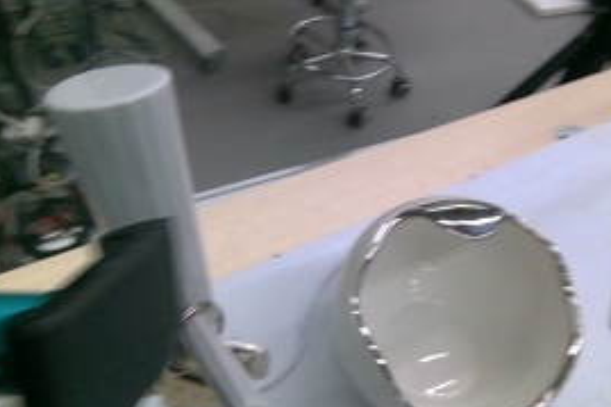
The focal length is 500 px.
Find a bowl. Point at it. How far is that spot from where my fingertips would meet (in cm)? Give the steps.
Where the fingertips would meet: at (391, 248), depth ≈ 11.4 cm
Bowl: at (457, 342), depth ≈ 32.5 cm
Ahead = object depth - fingertip depth = 32.5 - 11.4 = 21.1 cm
Right of the fingertips ≈ 6.1 cm
Down from the fingertips ≈ 7.6 cm
Straight-line distance = √(ahead² + right² + down²) = √(21.1² + 6.1² + 7.6²) = 23.2 cm
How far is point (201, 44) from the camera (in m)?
1.49
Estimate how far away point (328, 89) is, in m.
1.54
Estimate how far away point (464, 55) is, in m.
1.76
